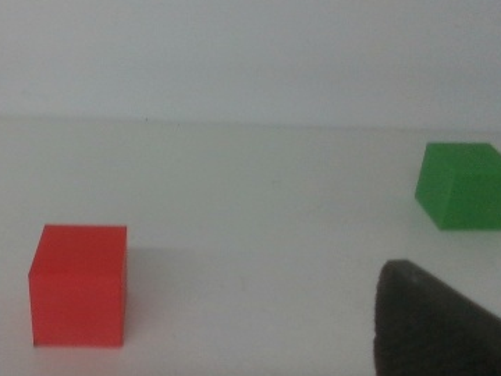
In this photo, which way should my eyes move to go from the green cube at 466,184 to the red cube at 77,270, right or left?
A. left B. right
A
Which way, right or left, should the red cube at 77,270 be pushed, as seen from the camera, to bring it to the middle of the picture?
A. left B. right
B
After flipping this image so left swaps with right, is the green cube at 466,184 on the left or right?
A. left B. right
A
